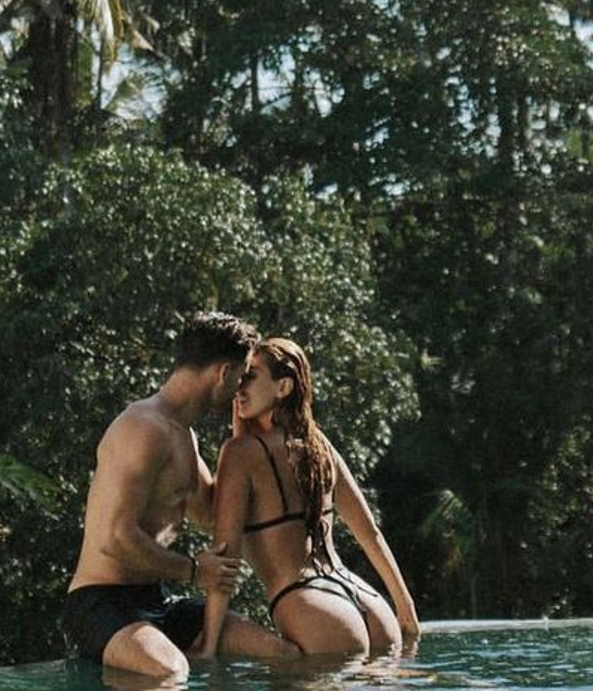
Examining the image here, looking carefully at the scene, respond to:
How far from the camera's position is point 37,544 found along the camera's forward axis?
58.8ft

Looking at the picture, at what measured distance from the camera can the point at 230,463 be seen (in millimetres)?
7177

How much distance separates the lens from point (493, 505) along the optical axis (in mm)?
27373

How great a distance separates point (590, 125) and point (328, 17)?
14.4 feet

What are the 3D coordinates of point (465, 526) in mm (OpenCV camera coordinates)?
(2456, 2625, 26301)

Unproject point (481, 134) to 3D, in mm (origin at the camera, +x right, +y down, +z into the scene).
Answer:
(2839, -3224, 27268)

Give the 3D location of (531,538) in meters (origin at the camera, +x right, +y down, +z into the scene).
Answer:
(3.51, 2.88, 27.12)

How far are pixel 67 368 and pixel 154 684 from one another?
11.6m

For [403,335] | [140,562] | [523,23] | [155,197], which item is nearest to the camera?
[140,562]

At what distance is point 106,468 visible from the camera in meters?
7.23

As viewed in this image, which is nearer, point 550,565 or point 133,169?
point 133,169

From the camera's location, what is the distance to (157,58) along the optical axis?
97.4ft

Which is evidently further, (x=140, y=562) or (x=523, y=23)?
(x=523, y=23)

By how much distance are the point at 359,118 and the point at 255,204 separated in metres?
7.56

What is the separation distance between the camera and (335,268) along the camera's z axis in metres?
19.8

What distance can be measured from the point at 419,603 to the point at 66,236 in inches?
453

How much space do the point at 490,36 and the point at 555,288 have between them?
396cm

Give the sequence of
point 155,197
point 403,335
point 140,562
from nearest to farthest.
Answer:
1. point 140,562
2. point 155,197
3. point 403,335

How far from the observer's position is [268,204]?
20596 millimetres

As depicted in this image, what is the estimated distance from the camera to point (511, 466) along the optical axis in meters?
27.8

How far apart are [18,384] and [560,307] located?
1108 centimetres

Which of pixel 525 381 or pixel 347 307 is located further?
pixel 525 381

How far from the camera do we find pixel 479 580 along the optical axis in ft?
89.8
